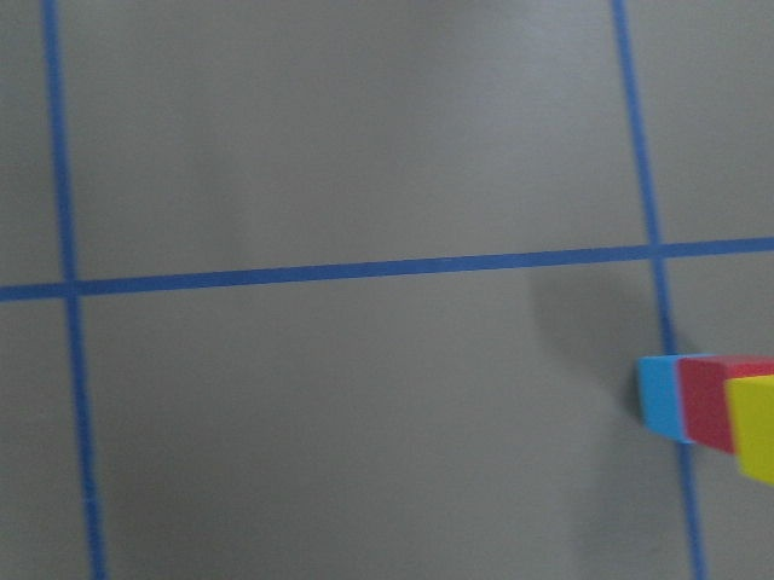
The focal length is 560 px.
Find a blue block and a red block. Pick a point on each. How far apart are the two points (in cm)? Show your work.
Blue block: at (659, 383), depth ≈ 37.9 cm
Red block: at (703, 375), depth ≈ 35.0 cm
Gap across the image ≈ 1.7 cm
Depth gap = 37.9 - 35.0 = 2.9 cm
Straight-line distance = sqrt(gap across the image^2 + depth gap^2) = sqrt(1.7^2 + 2.9^2) = 3.4 cm
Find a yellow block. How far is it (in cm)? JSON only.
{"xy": [751, 393], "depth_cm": 30.9}
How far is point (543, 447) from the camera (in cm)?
38.3
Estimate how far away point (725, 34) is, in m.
0.40
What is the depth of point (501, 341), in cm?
38.3
